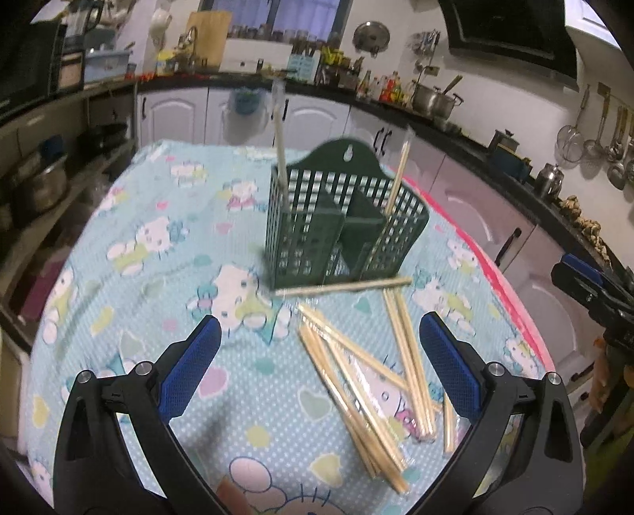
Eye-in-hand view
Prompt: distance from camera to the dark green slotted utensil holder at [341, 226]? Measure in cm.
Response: 23.4 cm from the camera.

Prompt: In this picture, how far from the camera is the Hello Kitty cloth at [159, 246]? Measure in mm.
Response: Maybe 275 mm.

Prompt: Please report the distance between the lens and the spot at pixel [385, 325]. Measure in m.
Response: It's 0.266 m away.

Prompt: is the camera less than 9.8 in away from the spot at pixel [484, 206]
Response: No.

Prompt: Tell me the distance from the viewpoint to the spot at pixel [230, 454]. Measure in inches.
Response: The spot at pixel [230, 454] sits about 5.1 in away.

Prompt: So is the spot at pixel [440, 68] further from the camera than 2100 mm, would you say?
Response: No.

